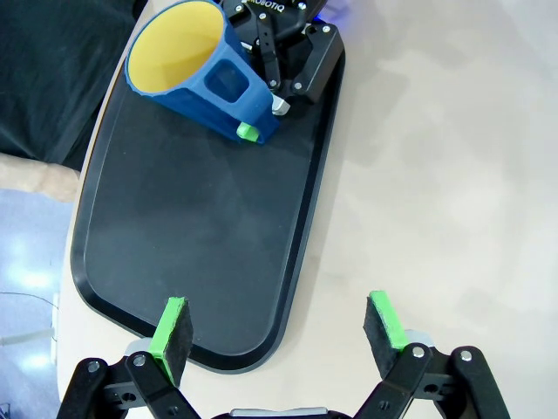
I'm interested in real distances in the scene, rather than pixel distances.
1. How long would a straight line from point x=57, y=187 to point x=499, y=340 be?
Approx. 61.1 centimetres.
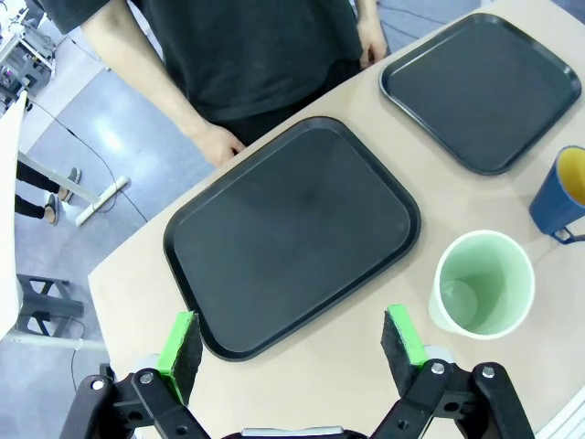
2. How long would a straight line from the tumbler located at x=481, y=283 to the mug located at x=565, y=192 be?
Approx. 14.1 centimetres.
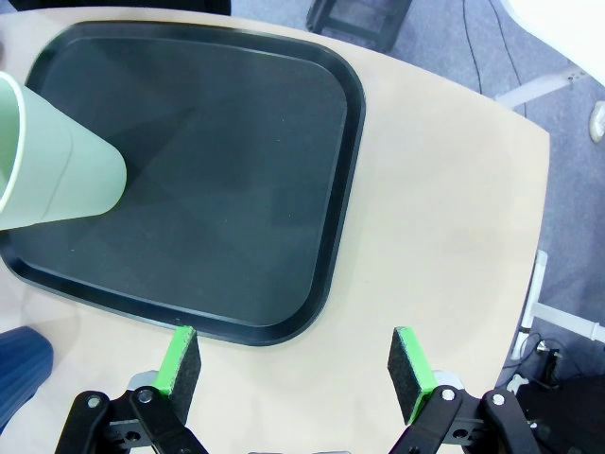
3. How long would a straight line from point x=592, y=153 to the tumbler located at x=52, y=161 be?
Approx. 201.2 centimetres.
